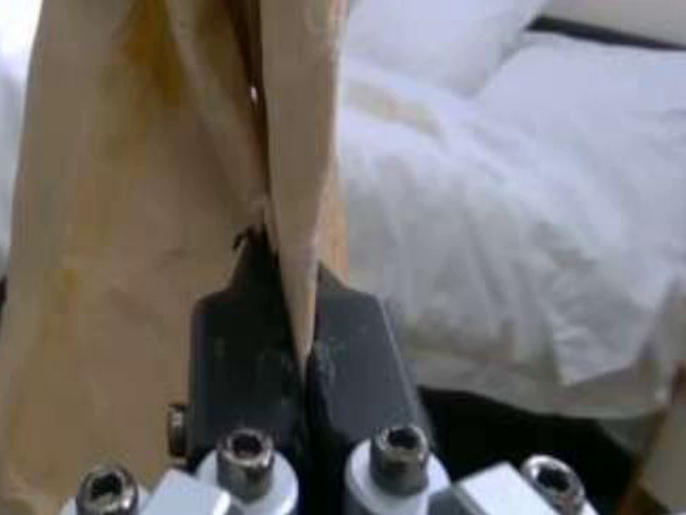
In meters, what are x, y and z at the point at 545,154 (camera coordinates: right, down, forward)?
(0.298, -0.116, 1.122)

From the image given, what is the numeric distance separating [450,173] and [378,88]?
12.08 inches

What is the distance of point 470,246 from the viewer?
0.943m

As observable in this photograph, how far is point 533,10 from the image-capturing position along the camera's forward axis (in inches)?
74.41

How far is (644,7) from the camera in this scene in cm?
174.3

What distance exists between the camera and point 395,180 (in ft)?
2.877

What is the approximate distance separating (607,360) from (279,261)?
3.039 ft

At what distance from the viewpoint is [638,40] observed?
1.747 m

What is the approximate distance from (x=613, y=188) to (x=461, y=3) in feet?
2.489

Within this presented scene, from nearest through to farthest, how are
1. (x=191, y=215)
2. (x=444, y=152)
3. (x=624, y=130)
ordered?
1. (x=191, y=215)
2. (x=444, y=152)
3. (x=624, y=130)

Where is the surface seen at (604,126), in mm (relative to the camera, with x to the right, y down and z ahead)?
(484, -185, 1427)

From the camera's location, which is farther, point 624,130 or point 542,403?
point 624,130

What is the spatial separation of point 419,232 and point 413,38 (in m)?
1.161

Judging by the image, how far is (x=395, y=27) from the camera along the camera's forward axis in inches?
79.64

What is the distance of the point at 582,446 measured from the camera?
4.066ft

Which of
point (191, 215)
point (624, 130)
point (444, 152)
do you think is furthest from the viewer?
point (624, 130)

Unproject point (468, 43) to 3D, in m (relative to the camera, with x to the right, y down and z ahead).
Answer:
(0.311, -0.414, 1.876)

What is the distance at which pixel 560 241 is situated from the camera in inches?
39.73

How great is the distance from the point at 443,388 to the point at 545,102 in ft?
2.434

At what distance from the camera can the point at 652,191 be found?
1.321m

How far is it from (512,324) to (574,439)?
323mm

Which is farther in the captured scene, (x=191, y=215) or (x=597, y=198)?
(x=597, y=198)
